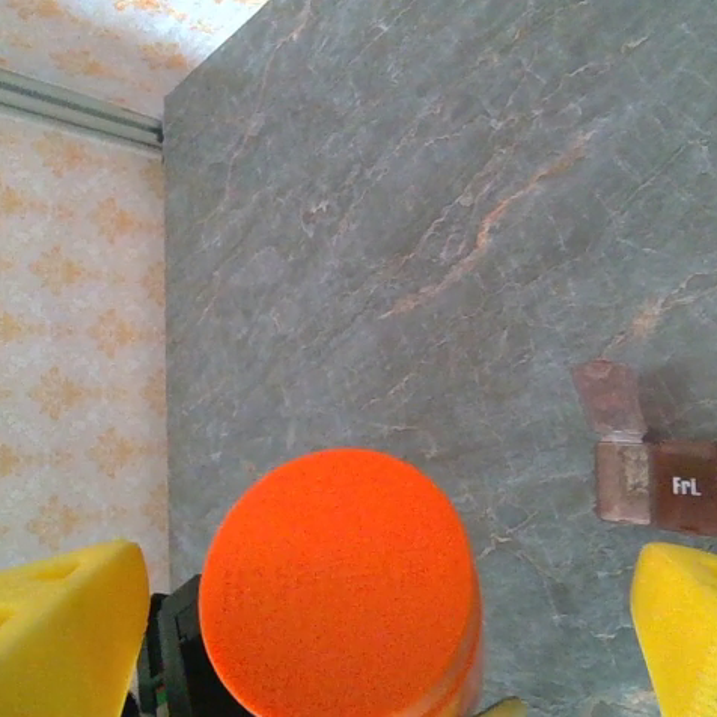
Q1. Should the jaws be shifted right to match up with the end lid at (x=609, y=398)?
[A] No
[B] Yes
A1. [B] Yes

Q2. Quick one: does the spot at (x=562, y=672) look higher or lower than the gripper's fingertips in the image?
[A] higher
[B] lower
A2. [B] lower

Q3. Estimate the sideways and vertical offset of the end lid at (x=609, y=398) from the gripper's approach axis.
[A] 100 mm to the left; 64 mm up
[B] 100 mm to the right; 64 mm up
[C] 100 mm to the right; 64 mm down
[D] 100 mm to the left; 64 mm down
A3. [C] 100 mm to the right; 64 mm down

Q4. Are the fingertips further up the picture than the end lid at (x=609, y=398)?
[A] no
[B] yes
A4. [A] no

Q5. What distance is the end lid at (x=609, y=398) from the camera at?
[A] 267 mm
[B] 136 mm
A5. [A] 267 mm

